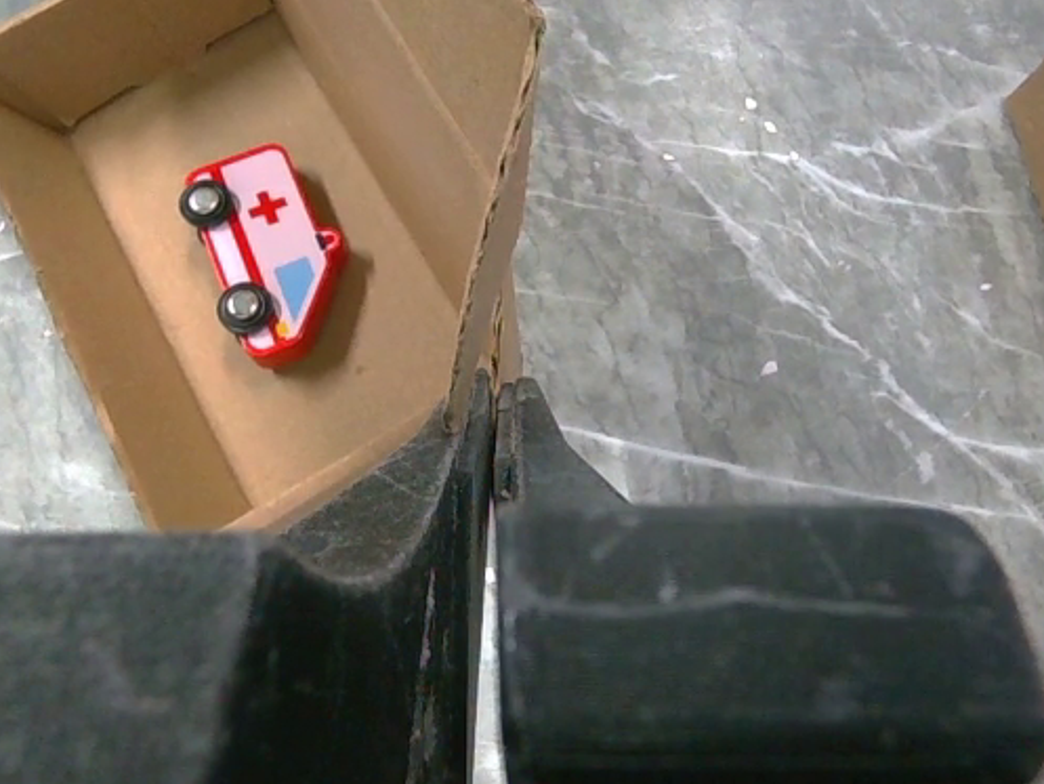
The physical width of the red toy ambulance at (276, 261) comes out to 0.039 meters.
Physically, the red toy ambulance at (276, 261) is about 0.069 meters in length.
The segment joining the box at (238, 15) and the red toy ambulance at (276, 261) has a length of 0.103 meters.
